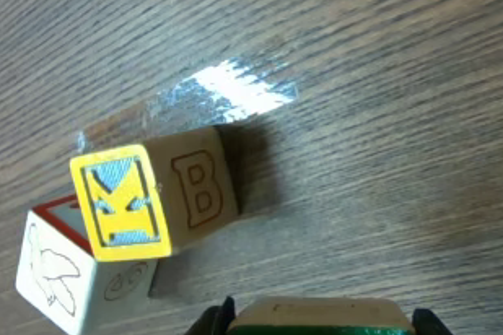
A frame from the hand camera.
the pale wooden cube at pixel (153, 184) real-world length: 0.041 metres
